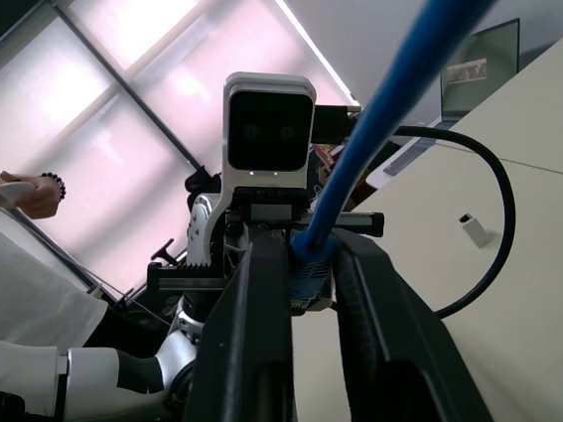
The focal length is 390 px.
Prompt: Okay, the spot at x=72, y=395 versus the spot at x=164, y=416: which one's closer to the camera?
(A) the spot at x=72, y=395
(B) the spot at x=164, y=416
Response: A

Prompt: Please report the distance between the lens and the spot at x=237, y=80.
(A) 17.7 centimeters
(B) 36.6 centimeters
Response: A

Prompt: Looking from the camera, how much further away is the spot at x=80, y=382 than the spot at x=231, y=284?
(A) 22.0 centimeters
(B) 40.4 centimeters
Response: A

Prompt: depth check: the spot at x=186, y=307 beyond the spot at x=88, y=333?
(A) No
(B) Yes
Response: A

